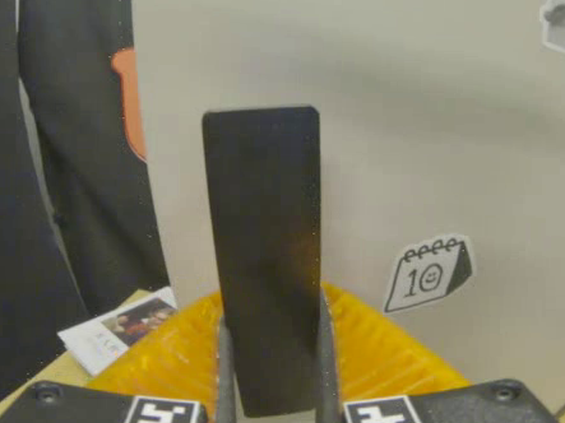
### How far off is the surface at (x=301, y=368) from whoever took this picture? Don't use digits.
Fifteen centimetres.

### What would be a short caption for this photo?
Gripper around a dark rectangular object

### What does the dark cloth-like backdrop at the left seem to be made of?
Black fabric

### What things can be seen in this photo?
A dark rectangular object, gripper fingers with black-and-white markers, something orange and translucent, a pale panel with a calendar sticker, a printed card and dark fabric are in view.

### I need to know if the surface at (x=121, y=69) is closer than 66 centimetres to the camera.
Nope.

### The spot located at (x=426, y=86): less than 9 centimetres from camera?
Nope.

